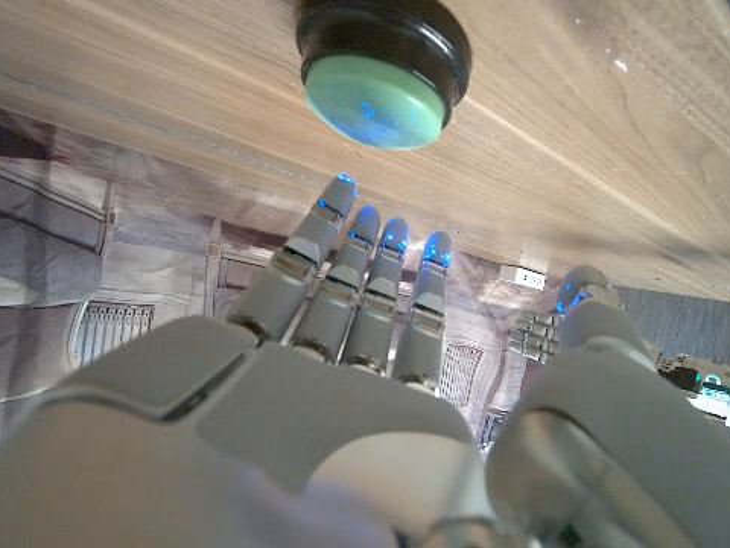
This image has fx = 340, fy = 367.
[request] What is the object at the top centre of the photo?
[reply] It is a round green push button in a black housing.
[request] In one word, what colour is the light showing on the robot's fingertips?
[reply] Blue
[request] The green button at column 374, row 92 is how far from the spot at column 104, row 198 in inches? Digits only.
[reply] 27
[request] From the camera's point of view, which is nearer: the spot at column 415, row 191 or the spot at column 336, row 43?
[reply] spot at column 336, row 43
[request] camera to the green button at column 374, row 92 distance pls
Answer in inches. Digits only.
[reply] 6
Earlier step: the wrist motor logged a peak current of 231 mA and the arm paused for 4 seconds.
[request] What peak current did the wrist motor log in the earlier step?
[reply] 231 mA
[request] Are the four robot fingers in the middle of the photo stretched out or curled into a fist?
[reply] Stretched out
